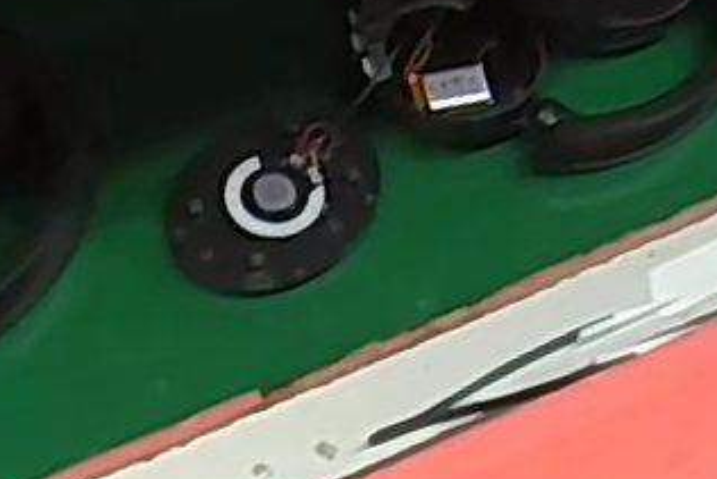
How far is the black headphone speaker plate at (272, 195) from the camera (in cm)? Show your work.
Edge pixels: (165, 206), (377, 206)
Physical span ≈ 7.9 cm
Span in pixels = 377 - 165 = 212 px
Focal length ≈ 1360 px
Depth = focal length * physical span / span in pixels = 1360 * 7.9 / 212 = 50.7 cm
